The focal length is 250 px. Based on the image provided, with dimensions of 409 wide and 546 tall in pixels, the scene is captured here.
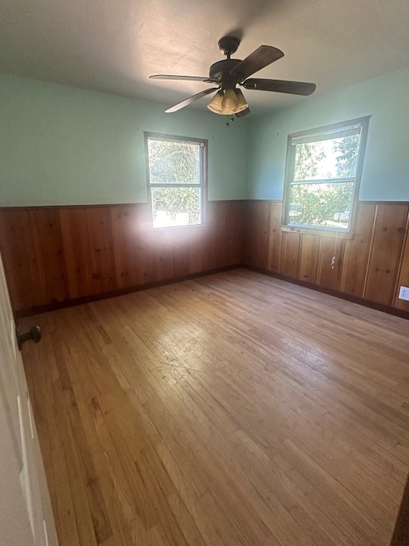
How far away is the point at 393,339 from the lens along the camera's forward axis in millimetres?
2443

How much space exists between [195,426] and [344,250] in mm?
2742

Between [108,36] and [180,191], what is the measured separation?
1960 mm

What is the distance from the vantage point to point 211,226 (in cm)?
402

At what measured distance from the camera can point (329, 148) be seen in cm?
313

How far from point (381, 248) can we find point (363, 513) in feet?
8.32

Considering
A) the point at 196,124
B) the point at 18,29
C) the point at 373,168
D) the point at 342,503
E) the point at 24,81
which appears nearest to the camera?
the point at 342,503

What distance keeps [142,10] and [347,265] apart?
3.19 m

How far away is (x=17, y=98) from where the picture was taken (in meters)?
2.27

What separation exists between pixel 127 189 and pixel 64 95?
1142 millimetres

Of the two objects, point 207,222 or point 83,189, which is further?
point 207,222

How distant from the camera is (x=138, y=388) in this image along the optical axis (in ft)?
5.79

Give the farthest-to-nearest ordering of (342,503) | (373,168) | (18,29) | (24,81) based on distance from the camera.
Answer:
(373,168) → (24,81) → (18,29) → (342,503)

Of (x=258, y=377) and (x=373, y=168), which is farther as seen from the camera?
(x=373, y=168)

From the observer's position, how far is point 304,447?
142cm

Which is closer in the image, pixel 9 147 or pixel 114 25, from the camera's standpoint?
pixel 114 25

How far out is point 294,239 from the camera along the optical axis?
3.72 meters

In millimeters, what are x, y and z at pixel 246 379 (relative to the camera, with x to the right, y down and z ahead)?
(295, 760, 1882)

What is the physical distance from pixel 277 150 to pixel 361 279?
213 centimetres

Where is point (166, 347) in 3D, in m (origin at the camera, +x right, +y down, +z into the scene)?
(-0.34, 0.65, 2.23)

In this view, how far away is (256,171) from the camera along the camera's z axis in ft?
13.2

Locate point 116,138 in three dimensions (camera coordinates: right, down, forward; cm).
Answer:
(-107, -164, 288)

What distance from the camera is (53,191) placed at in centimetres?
265
